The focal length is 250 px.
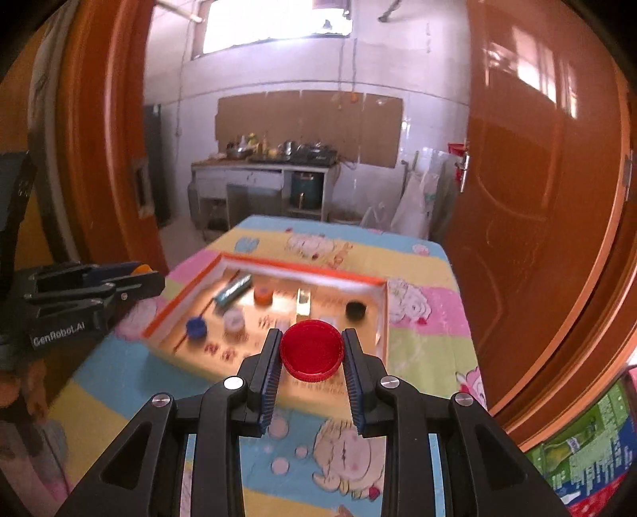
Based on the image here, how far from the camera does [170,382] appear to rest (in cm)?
23.6

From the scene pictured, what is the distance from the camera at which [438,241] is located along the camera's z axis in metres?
1.550

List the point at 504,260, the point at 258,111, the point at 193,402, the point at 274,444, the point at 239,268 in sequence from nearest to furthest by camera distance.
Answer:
the point at 193,402
the point at 274,444
the point at 239,268
the point at 504,260
the point at 258,111

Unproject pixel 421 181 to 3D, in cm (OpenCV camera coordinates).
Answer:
(64.2, -54.2, 129.4)

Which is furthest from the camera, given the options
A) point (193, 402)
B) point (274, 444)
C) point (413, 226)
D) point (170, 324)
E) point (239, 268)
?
point (413, 226)

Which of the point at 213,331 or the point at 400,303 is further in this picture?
the point at 400,303

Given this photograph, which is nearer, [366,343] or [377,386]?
[377,386]

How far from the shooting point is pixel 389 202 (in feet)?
6.813

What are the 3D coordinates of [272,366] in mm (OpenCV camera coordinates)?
(-17, 37, 92)

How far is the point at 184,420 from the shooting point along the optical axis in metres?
0.060

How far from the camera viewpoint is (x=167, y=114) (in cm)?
205.5

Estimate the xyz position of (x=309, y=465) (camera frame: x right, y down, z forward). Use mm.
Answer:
(-4, 180, 178)

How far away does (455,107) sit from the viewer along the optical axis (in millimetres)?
1509

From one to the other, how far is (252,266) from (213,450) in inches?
15.56

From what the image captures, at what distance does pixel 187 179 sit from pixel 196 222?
647 mm

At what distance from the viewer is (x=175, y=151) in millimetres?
2297

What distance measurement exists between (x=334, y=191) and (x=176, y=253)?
1.536m

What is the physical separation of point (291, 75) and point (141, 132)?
2105mm

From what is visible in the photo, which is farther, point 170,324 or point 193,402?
point 170,324

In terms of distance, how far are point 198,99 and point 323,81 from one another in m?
1.352

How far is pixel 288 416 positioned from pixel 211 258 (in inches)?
14.23

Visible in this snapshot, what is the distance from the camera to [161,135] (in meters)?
2.210

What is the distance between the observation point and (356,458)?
185mm
